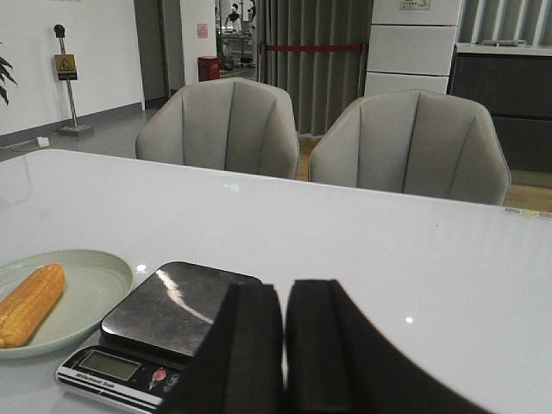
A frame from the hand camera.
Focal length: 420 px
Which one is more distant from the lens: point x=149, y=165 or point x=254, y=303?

That's point x=149, y=165.

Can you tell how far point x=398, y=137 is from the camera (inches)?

Somewhere near 45.4 inches.

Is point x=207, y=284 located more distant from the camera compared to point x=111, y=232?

no

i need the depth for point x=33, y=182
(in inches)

Maybe 35.6 inches.

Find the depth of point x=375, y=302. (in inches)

21.1 inches or so.

